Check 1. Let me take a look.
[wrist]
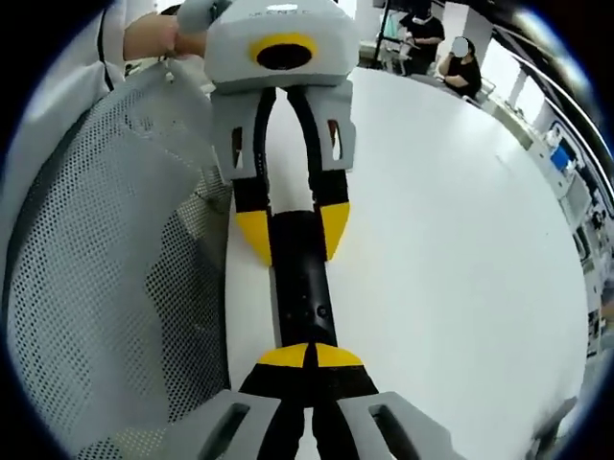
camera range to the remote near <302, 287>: 13.7 centimeters
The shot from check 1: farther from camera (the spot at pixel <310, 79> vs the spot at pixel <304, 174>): the spot at pixel <304, 174>
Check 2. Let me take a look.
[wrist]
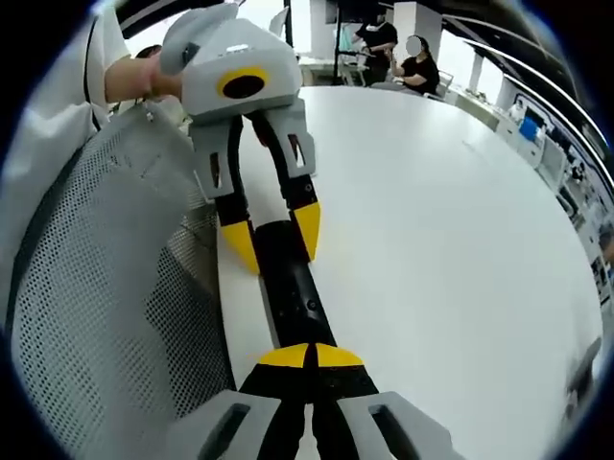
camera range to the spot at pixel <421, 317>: 14.8 centimeters
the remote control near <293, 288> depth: 14.6 centimeters
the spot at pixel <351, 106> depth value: 42.0 centimeters
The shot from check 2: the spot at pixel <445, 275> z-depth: 16.9 centimeters
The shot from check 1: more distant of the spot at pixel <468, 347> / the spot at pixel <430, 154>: the spot at pixel <430, 154>
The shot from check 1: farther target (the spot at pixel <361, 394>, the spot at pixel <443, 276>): the spot at pixel <443, 276>
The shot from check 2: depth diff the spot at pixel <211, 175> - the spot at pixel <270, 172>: -12.7 centimeters
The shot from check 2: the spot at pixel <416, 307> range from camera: 15.3 centimeters
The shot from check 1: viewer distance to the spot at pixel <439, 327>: 14.2 centimeters
